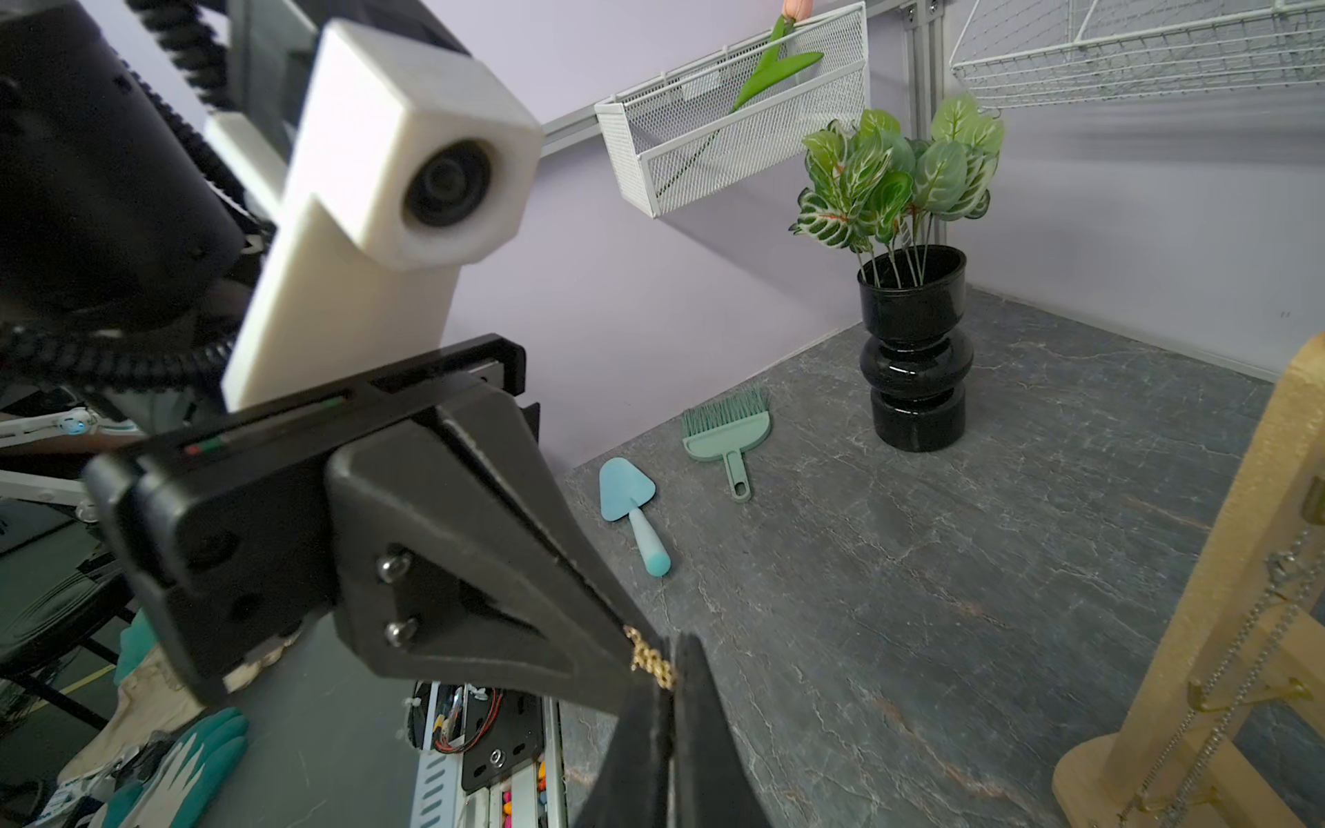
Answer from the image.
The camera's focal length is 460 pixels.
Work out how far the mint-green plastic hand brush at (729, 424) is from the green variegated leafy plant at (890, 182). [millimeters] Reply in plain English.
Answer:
roughly 330 mm
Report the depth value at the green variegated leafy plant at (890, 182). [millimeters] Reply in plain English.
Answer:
Roughly 372 mm from the viewpoint.
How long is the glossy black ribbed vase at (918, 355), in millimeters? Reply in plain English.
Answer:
183 mm or so.
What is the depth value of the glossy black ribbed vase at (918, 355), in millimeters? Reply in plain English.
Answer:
I'd estimate 441 mm.
